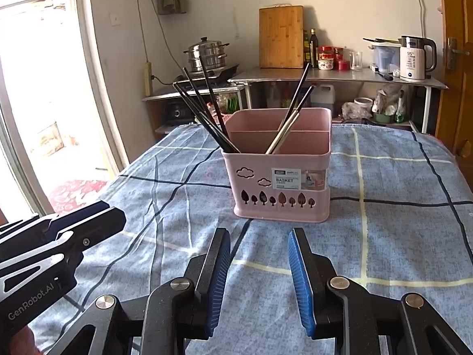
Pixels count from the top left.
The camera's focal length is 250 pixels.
### Do you know how wide the pink utensil basket is? A rough figure will do. Reply in plain English.
Width-wise, the pink utensil basket comes in at 6 inches.

### Depth reading at the pink utensil basket? A rough figure will do. Reply in plain English.
Measured from the camera, the pink utensil basket is 14 inches away.

